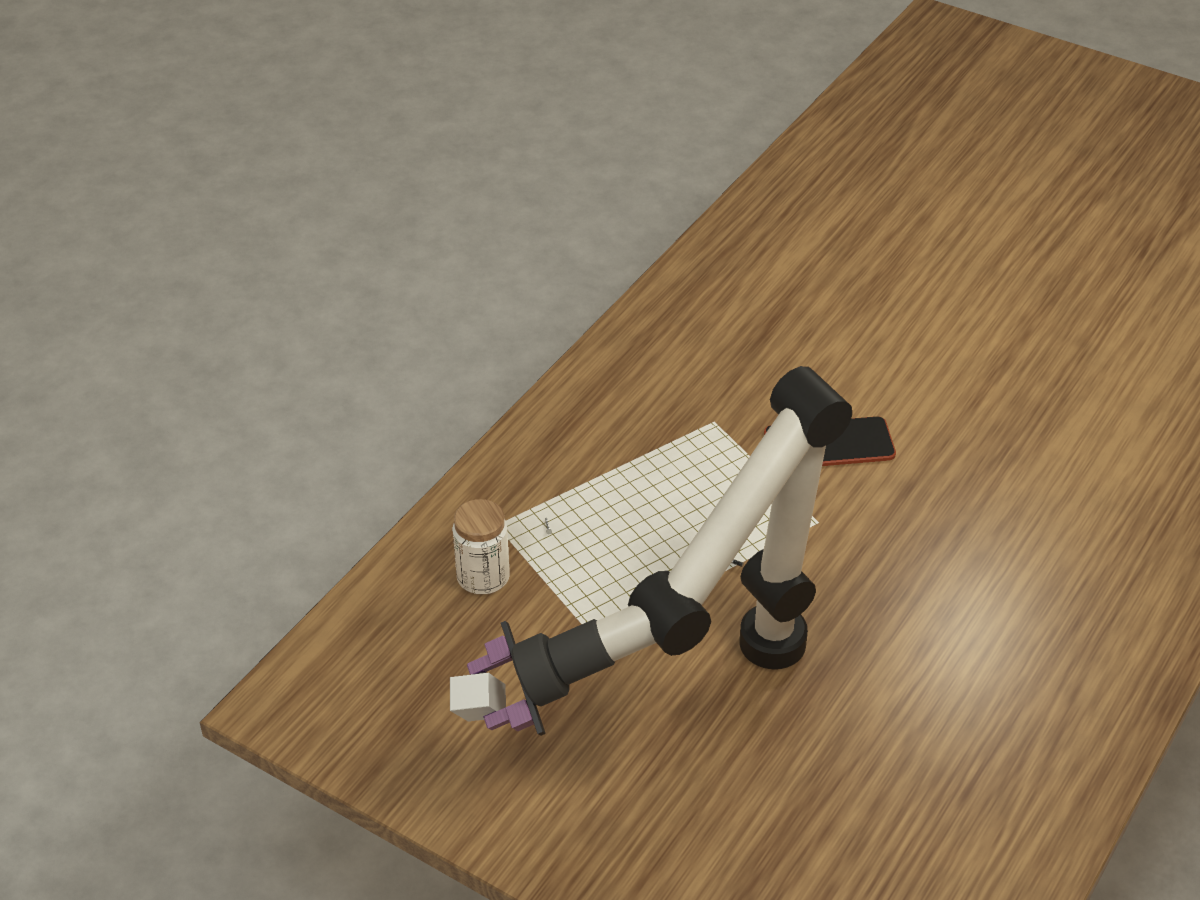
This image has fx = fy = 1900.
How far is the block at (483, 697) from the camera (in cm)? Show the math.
Real span ≈ 5.7 cm
Endpoints: (450, 697), (505, 697)
Span in pixels = 505 - 450 = 55 px
Depth = focal length * real span / span in pixels = 1900 * 5.7 / 55 = 196.9 cm
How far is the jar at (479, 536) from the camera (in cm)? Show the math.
Real span ≈ 11.4 cm
Endpoints: (478, 499), (483, 593)
Span in pixels = sqrt((483 - 478)^2 + (593 - 499)^2) = 94 px
Depth = focal length * real span / span in pixels = 1900 * 11.4 / 94 = 230.4 cm
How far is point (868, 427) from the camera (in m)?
2.44
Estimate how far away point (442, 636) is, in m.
2.20
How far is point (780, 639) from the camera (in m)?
2.15
